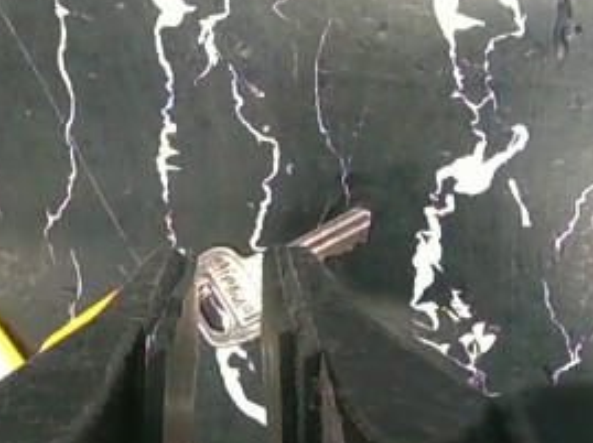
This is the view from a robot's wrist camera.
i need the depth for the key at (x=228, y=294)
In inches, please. 9 inches
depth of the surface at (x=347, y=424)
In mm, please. 78 millimeters
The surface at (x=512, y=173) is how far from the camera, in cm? 20 centimeters
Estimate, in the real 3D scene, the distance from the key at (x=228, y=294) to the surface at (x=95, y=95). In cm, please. 6 centimeters
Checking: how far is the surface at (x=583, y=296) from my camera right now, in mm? 200 millimeters
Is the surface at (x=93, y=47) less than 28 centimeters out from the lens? Yes
